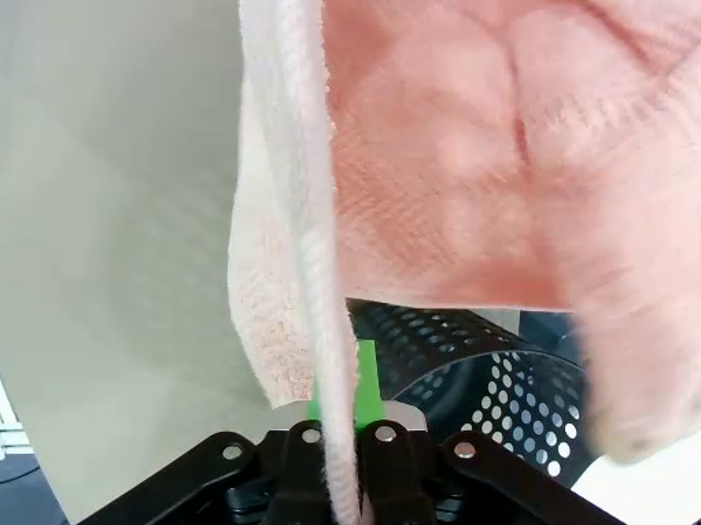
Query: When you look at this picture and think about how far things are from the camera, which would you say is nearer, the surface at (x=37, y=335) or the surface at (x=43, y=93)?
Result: The surface at (x=43, y=93) is in front.
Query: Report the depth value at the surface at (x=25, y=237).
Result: Its depth is about 41 cm.
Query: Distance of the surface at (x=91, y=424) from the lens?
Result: 48 cm, roughly.
